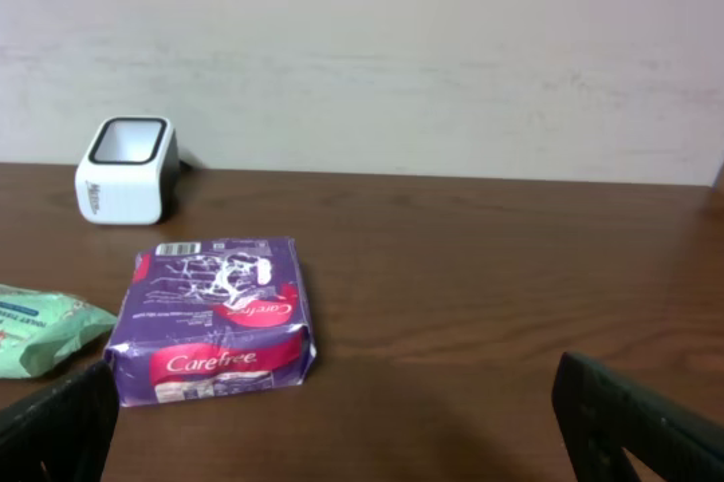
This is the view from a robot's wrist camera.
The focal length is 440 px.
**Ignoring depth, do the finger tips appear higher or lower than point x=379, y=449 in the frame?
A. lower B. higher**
B. higher

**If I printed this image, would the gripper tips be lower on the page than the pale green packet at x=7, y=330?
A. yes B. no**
A. yes

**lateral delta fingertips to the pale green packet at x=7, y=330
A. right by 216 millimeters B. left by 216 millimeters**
B. left by 216 millimeters

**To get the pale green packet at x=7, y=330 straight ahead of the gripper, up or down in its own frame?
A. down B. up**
A. down

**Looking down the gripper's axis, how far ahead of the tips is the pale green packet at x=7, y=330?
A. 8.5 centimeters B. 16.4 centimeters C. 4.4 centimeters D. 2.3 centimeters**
B. 16.4 centimeters

